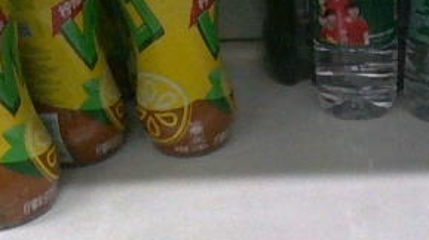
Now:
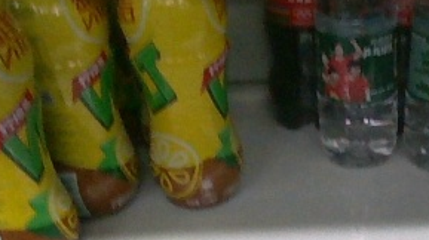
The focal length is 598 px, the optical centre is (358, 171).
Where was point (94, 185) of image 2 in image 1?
[76, 129]
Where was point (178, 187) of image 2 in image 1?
[166, 130]
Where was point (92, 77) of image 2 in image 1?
[74, 8]
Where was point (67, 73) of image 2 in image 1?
[46, 2]
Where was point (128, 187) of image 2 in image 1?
[113, 133]
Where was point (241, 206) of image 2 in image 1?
[232, 154]
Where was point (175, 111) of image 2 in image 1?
[163, 47]
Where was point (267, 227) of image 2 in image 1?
[260, 174]
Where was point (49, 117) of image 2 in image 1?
[27, 51]
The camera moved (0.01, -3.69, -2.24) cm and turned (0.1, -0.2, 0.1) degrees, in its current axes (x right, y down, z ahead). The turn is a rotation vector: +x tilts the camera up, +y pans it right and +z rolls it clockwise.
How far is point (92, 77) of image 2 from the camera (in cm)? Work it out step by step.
In image 1: (74, 8)
Lens distortion: small
Without the rotation = (74, 8) rotated by (-0.1, 0.2, -0.1) degrees = (76, 10)
Disparity in y = 10 - 77 = -67 px
Pixels from centre = 10 - 171 = -161 px
Depth = (focal length × move down - pixels from centre × move ahead) / disparity = (598 × (-3.69) - (-161) × (-2.24)) / (-67) = (-2206.62 - 360.64) / (-67) = -2567.26 / (-67) = 38.3 cm
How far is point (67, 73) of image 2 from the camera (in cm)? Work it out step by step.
In image 1: (46, 2)
Lens distortion: small
Without the rotation = (46, 2) rotated by (-0.1, 0.2, -0.1) degrees = (49, 4)
Disparity in y = 4 - 73 = -69 px
Pixels from centre = 4 - 171 = -167 px
Depth = (focal length × move down - pixels from centre × move ahead) / disparity = (598 × (-3.69) - (-167) × (-2.24)) / (-69) = (-2206.62 - 374.08) / (-69) = -2580.7 / (-69) = 37.4 cm
